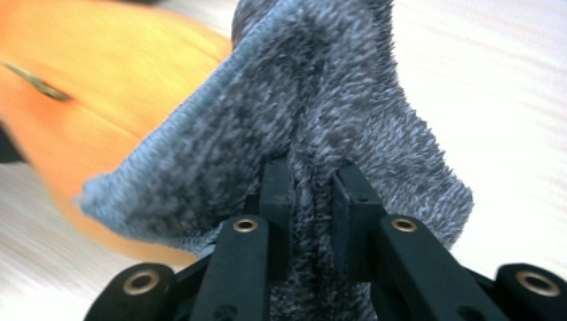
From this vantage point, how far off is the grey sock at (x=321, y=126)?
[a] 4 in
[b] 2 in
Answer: a
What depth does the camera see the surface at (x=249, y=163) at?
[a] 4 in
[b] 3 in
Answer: a
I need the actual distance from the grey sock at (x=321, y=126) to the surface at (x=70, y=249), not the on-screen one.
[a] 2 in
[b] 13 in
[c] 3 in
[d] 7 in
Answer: d
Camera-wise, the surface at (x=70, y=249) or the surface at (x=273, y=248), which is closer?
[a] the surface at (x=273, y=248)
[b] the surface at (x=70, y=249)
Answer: a
